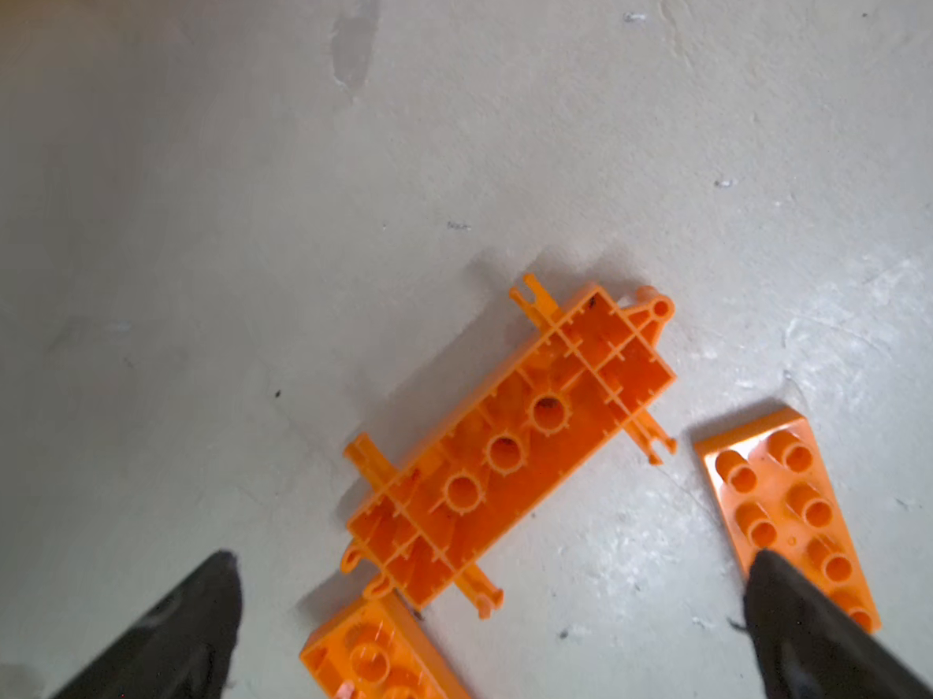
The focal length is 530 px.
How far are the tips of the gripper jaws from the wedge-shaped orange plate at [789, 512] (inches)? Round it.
Something like 4in.
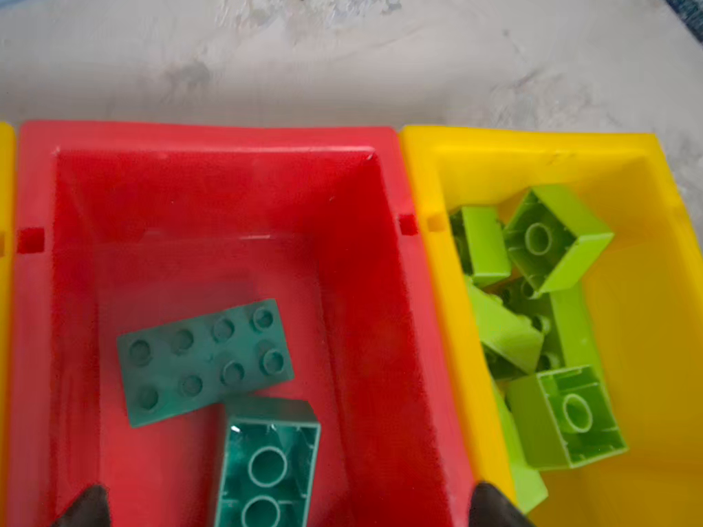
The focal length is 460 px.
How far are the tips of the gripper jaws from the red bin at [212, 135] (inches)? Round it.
Something like 4in.
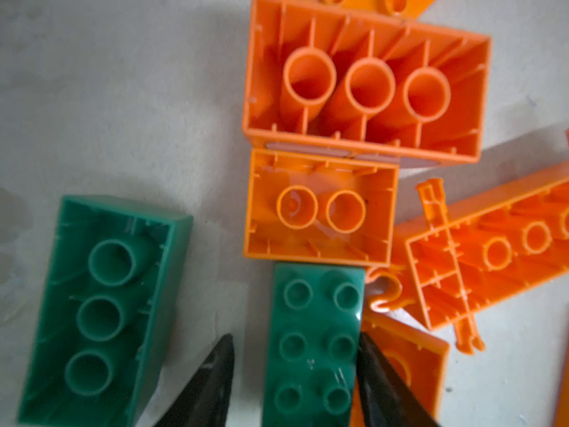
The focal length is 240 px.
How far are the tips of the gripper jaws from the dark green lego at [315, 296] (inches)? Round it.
Something like 1in.
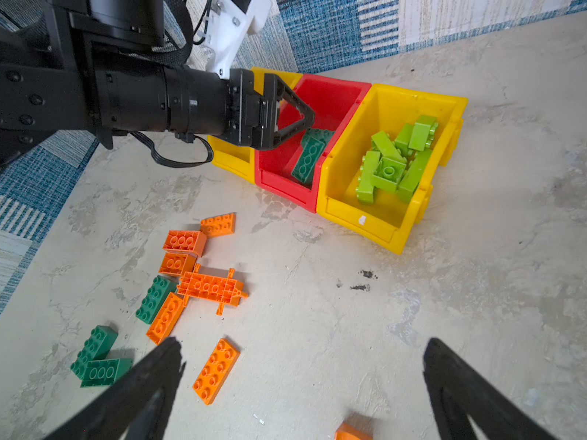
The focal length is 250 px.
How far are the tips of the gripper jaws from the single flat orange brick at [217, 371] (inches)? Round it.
Something like 11in.
